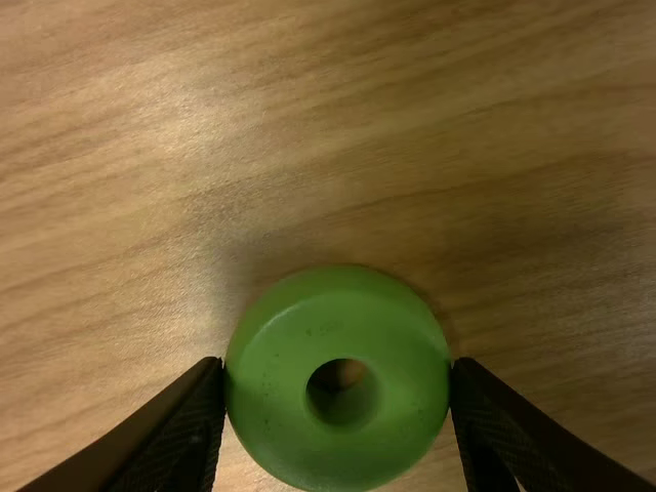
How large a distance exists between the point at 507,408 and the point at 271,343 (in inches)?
1.78

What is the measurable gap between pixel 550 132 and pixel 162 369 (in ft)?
0.383

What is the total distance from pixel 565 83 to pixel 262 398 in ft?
0.331

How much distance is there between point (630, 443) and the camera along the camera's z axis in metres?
0.109

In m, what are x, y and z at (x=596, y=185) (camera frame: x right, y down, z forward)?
(0.066, -0.015, 0.099)

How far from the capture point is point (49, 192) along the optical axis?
0.100 m

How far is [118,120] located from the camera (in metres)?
0.097

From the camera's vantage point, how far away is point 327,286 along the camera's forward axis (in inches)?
3.34

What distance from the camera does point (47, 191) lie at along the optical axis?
10.0cm

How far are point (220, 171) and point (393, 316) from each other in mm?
54

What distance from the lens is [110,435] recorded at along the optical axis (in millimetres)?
61

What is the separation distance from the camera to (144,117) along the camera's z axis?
97 millimetres

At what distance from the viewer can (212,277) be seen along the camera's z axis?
103 mm

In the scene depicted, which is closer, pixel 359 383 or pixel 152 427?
pixel 152 427

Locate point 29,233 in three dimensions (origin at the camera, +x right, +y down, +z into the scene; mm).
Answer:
(-78, -3, 102)

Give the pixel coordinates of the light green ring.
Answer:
(261, 411)

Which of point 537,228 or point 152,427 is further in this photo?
point 537,228
